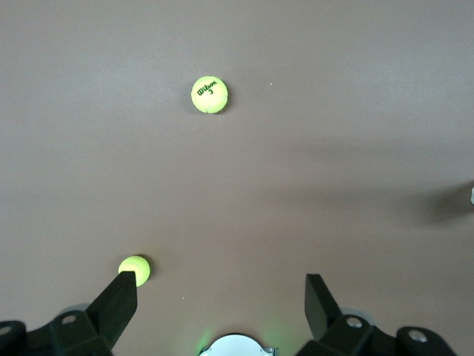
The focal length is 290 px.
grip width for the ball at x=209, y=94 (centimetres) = 6.8
